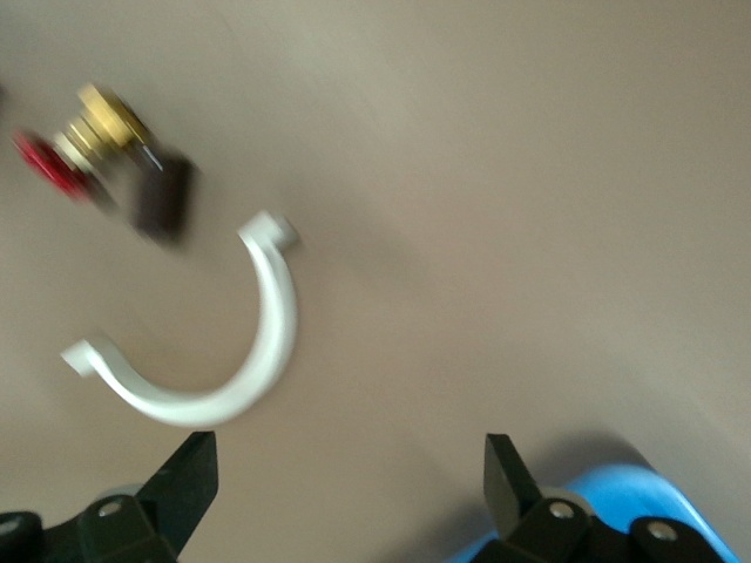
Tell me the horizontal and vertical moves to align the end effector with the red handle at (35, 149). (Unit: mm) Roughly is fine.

Lining up the fingers on the red handle at (35, 149) means moving them 225 mm to the left and 143 mm up.

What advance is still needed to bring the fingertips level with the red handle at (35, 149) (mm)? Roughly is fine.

The along-axis distance from the fingertips to the red handle at (35, 149) works out to 156 mm.

